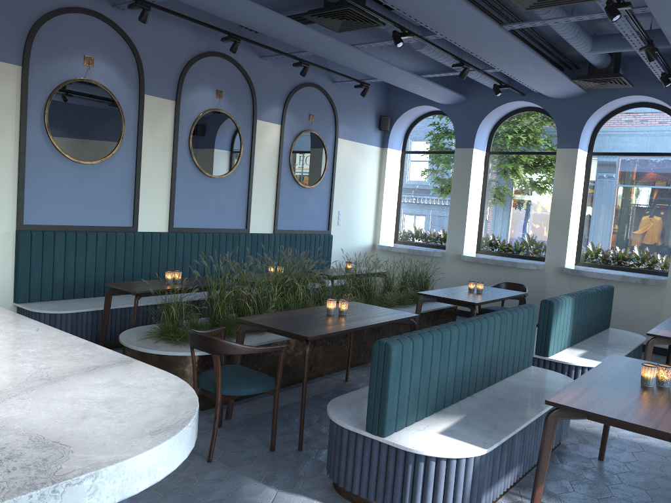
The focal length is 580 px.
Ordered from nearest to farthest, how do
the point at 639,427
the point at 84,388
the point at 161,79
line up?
the point at 84,388, the point at 639,427, the point at 161,79

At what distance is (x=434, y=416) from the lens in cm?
338

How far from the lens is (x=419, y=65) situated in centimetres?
909

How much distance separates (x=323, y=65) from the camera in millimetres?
8742

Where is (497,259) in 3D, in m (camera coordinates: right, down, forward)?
(2.40, 0.12, 8.65)

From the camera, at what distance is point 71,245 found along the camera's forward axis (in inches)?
232

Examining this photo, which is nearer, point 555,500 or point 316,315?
point 555,500

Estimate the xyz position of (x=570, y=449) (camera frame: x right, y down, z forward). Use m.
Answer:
(1.70, 1.43, 4.20)

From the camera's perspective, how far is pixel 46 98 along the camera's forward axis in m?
5.62

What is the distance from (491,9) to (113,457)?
646 centimetres

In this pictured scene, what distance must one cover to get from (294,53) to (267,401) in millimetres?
4551

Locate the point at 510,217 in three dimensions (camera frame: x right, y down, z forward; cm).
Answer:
(280, -55, 933)

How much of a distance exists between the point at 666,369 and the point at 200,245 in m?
5.34

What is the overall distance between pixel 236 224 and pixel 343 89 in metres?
3.00

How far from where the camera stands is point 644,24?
6.50m

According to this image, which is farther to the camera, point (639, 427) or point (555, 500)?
point (555, 500)

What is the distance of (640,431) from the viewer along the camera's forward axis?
2734 millimetres

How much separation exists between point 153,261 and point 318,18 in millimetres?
3237

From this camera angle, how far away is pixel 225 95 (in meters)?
7.33

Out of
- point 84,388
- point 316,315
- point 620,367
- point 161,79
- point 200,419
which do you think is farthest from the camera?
point 161,79

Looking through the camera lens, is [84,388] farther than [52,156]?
No

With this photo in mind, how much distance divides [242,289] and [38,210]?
2.27m

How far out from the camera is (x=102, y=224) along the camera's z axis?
6.22 meters
